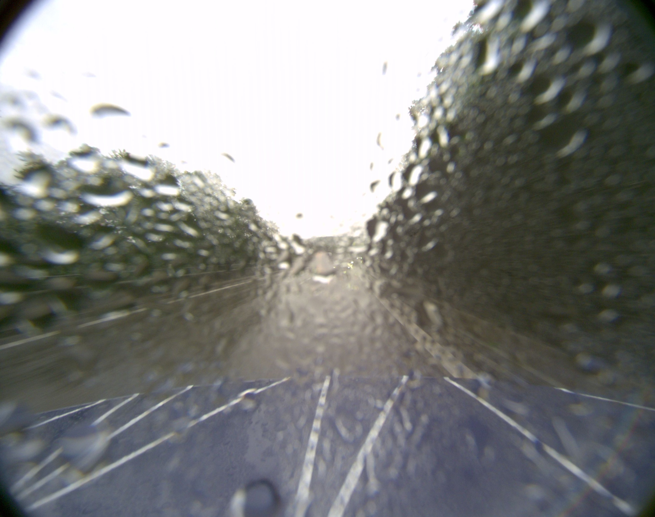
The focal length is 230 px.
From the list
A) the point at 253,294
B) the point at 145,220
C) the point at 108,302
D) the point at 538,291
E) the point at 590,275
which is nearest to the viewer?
the point at 590,275

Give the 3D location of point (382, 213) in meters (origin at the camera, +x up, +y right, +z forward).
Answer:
(5.30, 6.08, 25.83)

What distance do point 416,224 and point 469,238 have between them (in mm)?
5094

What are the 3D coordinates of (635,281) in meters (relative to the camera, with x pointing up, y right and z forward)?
(-0.23, 3.41, 2.56)

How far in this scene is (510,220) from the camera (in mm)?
4693

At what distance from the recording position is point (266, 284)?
1545 cm

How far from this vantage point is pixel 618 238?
2816 mm

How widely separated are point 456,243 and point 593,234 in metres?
3.49

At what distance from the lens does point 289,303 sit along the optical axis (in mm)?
8517

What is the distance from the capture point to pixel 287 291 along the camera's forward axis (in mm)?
11795

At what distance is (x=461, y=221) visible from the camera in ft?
21.6

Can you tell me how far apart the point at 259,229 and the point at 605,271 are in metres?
35.1

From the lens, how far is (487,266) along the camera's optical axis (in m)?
5.10

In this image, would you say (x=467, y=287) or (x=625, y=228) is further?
(x=467, y=287)

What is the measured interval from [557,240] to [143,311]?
1101cm

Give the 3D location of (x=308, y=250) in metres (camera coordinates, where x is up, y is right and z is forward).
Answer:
(3.13, -5.99, 66.85)

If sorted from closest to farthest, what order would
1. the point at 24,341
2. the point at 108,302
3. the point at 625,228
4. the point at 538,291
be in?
the point at 625,228
the point at 538,291
the point at 24,341
the point at 108,302

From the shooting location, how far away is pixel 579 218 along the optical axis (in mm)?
3264

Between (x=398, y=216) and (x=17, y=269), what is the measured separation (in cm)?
1932

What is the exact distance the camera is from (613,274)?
9.00 ft

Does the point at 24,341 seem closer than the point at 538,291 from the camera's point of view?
No

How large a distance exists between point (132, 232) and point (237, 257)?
11231 mm

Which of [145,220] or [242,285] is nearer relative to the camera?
[242,285]
